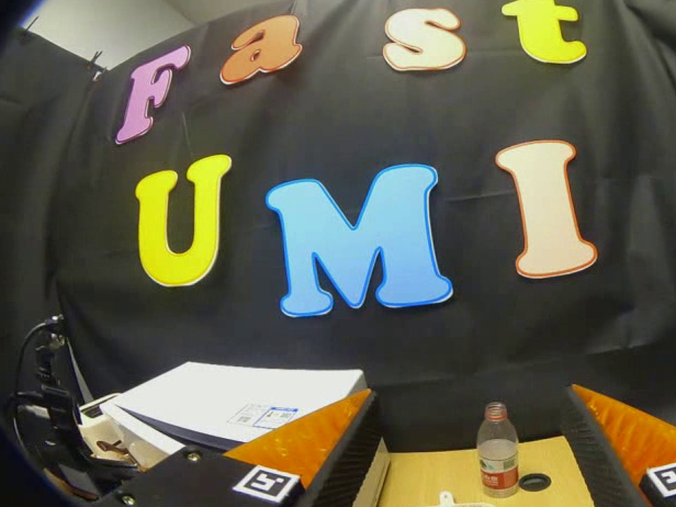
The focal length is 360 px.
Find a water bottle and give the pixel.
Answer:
[497, 449]

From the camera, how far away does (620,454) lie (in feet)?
0.205

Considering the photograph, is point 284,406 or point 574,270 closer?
point 284,406

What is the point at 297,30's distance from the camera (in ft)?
2.371

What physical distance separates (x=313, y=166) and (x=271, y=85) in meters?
0.267

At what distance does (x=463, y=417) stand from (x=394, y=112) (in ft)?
2.344

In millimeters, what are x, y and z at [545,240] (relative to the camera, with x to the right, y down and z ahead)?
(382, -27, 567)

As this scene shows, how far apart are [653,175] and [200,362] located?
3.610 feet

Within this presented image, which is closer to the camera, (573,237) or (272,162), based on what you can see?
(573,237)

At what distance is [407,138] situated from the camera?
0.648 metres

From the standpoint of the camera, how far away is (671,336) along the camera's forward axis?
446 millimetres

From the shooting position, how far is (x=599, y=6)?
1.667 feet

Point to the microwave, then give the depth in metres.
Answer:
(233, 400), 0.497 metres

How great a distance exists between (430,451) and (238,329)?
0.490 m

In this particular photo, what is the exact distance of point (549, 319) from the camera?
1.847ft

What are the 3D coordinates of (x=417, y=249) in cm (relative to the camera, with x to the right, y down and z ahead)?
(14.7, -0.8, 63.9)

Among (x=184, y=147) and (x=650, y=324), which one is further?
(x=184, y=147)

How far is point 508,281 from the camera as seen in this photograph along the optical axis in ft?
1.940

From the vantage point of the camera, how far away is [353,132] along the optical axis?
67.4 centimetres
